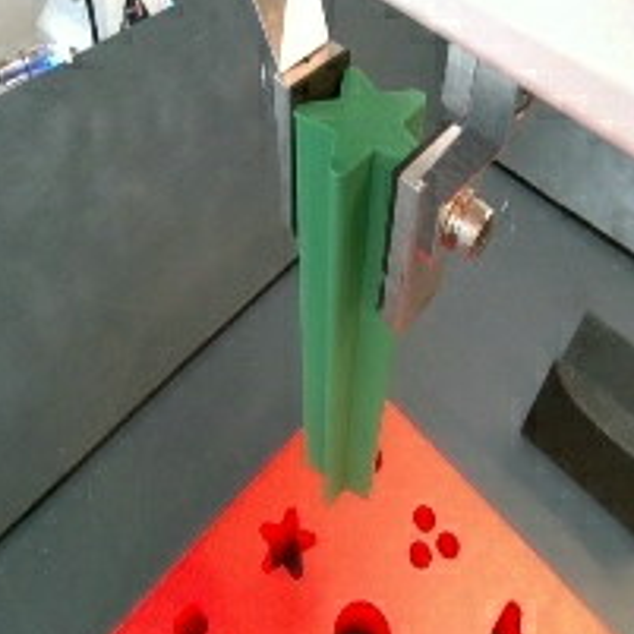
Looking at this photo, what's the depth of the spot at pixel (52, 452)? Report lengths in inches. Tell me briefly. The depth is 15.2 inches.
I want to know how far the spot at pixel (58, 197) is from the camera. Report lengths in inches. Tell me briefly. 15.1 inches.
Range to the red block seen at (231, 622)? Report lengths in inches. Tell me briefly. I'd say 11.8 inches.
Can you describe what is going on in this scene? A gripper with metal fingers is holding a long green piece with a star-shaped cross-section upright. Below it is a red board with holes of different shapes, including a star. The surface around the board is dark grey, and a dark block sits off to the right.
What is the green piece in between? The green piece is between the two metal fingers of the gripper.
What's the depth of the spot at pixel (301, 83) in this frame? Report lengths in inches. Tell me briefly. 5.2 inches or so.
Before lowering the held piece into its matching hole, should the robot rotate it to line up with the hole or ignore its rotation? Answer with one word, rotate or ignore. Rotate
